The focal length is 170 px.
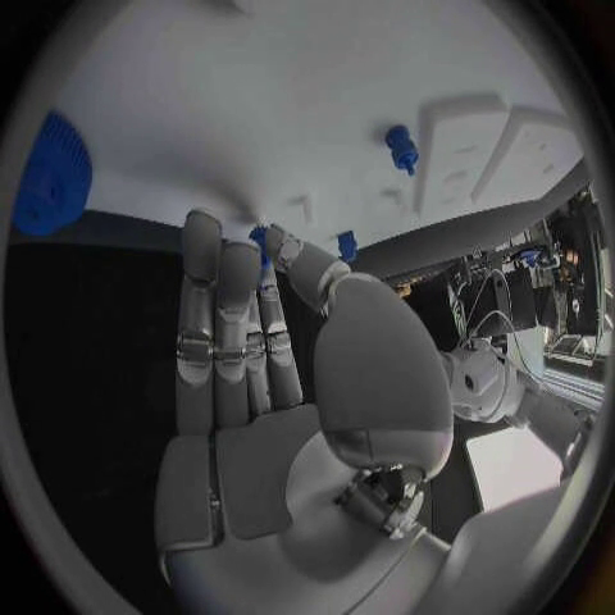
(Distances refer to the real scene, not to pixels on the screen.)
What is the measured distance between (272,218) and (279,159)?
5.3cm

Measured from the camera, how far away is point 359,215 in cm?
14.8

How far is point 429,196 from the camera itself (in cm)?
11.3

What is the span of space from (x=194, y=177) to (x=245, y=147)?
0.103 feet

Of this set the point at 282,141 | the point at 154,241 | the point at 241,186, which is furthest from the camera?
the point at 154,241

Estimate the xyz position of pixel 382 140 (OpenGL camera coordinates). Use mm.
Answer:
(43, 73, -72)

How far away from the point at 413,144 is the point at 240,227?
127 mm

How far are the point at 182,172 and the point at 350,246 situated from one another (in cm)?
15.8

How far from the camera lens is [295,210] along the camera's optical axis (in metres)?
0.13

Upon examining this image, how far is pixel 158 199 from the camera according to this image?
73 millimetres

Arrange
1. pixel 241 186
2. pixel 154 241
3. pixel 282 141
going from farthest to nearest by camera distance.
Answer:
1. pixel 154 241
2. pixel 241 186
3. pixel 282 141

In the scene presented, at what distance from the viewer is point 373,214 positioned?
0.15m

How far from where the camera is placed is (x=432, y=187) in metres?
0.10

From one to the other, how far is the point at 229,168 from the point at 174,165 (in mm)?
29

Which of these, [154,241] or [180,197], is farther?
[154,241]

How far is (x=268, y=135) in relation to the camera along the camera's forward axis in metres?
0.06

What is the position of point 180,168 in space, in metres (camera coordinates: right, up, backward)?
(-0.062, 0.056, -0.063)

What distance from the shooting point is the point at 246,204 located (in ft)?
0.35

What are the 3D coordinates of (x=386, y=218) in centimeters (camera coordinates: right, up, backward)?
(8.6, 7.3, -15.8)

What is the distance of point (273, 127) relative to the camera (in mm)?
61

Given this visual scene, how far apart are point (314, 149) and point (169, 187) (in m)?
0.08

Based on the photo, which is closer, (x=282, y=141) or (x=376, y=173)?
(x=282, y=141)
